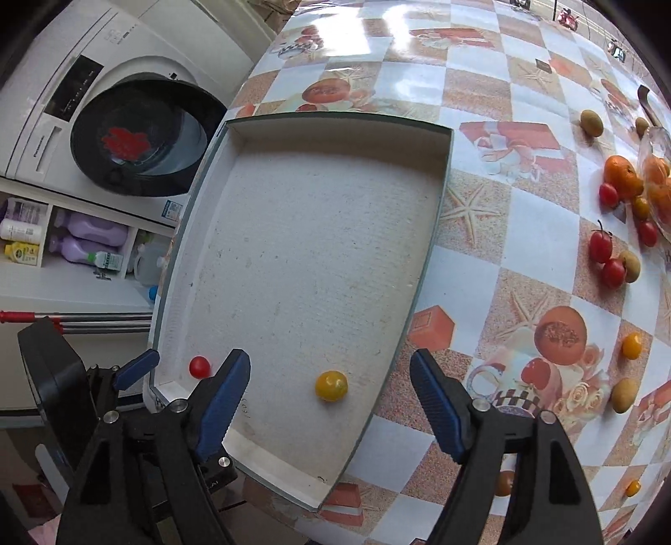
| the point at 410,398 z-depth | 16.1 cm |
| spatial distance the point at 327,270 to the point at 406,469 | 16.6 cm |
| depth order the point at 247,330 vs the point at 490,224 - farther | The point at 247,330 |
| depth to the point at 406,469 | 15.4 cm |
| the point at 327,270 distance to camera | 18.6 cm |
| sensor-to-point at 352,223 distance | 18.3 cm |
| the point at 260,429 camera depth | 19.5 cm |
